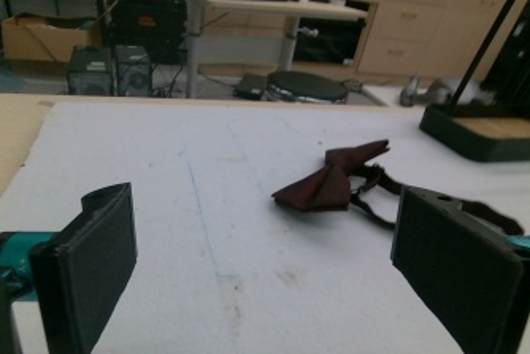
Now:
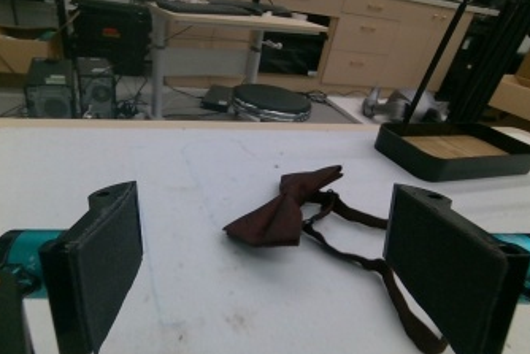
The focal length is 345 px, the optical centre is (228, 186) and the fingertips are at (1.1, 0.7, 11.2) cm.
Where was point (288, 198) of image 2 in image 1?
[336, 168]
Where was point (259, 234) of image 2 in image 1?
[307, 200]
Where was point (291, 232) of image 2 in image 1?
[340, 198]
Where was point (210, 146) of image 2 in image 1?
[254, 123]
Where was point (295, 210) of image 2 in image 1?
[344, 179]
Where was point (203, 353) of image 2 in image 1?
[258, 302]
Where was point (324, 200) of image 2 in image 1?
[369, 174]
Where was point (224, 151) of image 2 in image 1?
[268, 128]
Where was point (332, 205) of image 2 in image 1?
[378, 179]
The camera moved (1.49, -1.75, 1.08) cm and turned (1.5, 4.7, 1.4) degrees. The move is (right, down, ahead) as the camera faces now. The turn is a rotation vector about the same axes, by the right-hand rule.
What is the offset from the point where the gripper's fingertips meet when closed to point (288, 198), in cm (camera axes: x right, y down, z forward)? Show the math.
In image 1: (336, 168)
Lens distortion: small
Corrected for the turn = (336, 168) rotated by (-1.5, -4.7, -1.4) degrees = (305, 175)
Disparity in y = 175 - 198 = -23 px
Pixels from centre = 175 - 186 = -11 px
Depth = (focal length * move down - pixels from centre * move ahead) / disparity = (345 * (-1.75) - (-11) * 1.08) / (-23) = (-603.75 - (-11.88)) / (-23) = -591.87 / (-23) = 25.7 cm
Right of the camera = (x - centre x) * depth / focal length = (288 - 228) * 25.7 / 345 = 4.5 cm
Down from the camera = (y - centre y) * depth / focal length = (198 - 186) * 25.7 / 345 = 0.9 cm
Offset = (right, down, depth) - fingertips = (4.5, 0.9, 25.7) - (1.1, 0.7, 11.2) = (3.4, 0.2, 14.5) cm
Would closing now pinch that exact spot? no
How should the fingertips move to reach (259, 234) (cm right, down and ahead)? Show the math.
In image 1: (307, 200)
Lens distortion: small
Corrected for the turn = (307, 200) rotated by (-1.5, -4.7, -1.4) degrees = (278, 207)
Disparity in y = 207 - 234 = -27 px
Pixels from centre = 207 - 186 = 21 px
Depth = (focal length * move down - pixels from centre * move ahead) / disparity = (345 * (-1.75) - 21 * 1.08) / (-27) = (-603.75 - 22.68) / (-27) = -626.43 / (-27) = 23.2 cm
Right of the camera = (x - centre x) * depth / focal length = (259 - 228) * 23.2 / 345 = 2.1 cm
Down from the camera = (y - centre y) * depth / focal length = (234 - 186) * 23.2 / 345 = 3.2 cm
Offset = (right, down, depth) - fingertips = (2.1, 3.2, 23.2) - (1.1, 0.7, 11.2) = (1.0, 2.5, 12.0) cm
Would closing now pinch that exact spot? no
